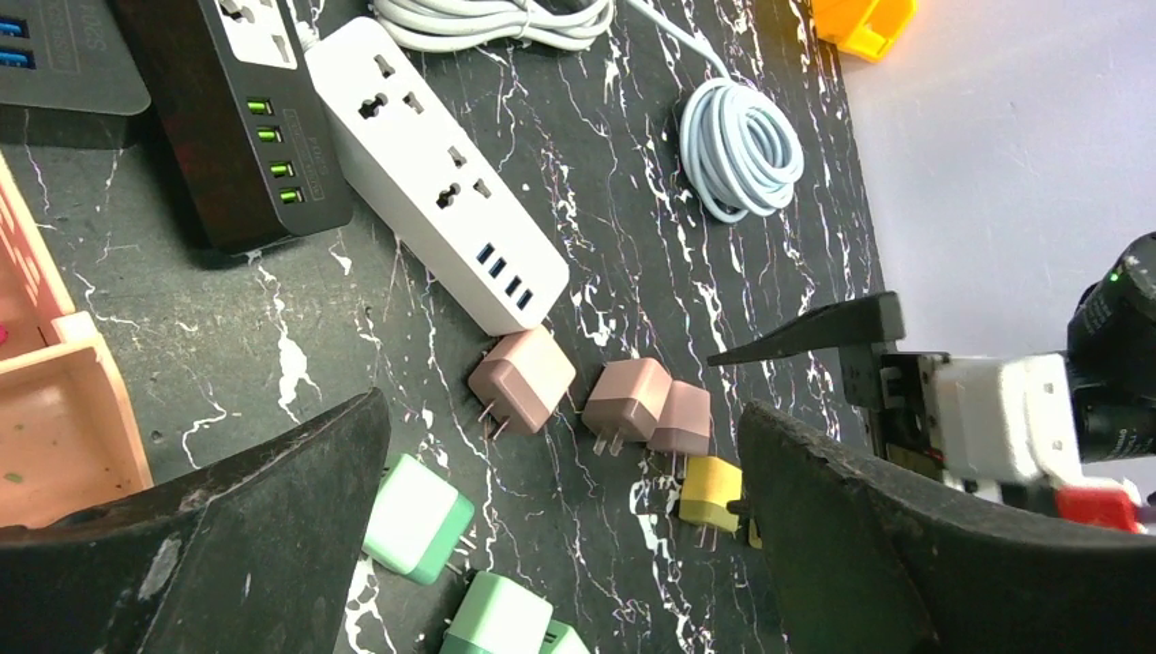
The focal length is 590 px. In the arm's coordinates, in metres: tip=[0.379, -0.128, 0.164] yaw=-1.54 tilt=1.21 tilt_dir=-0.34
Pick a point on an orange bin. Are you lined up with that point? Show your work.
Orange bin: pixel (74, 463)
Spot straight below the gripper: (325, 416)
Offset right in the picture ~ -0.084 m
Offset up in the picture ~ -0.017 m
Picture right, in the arm's axes = (cos(yaw), sin(yaw)) = (cos(-1.54), sin(-1.54)) = (0.031, -1.000)
Picture up, in the arm's axes = (-sin(yaw), cos(yaw)) = (1.000, 0.031)
Move = offset right * picture right + offset up * picture up = -0.084 * (0.031, -1.000) + (-0.017) * (1.000, 0.031) = (-0.020, 0.083) m
Target = tip + move = (0.379, -0.128) + (-0.020, 0.083) = (0.359, -0.045) m
Length of the move = sqrt((-0.020)**2 + 0.083**2) = 0.085 m
Lined up (within 0.02 m)? 0.085 >= 0.02, so no
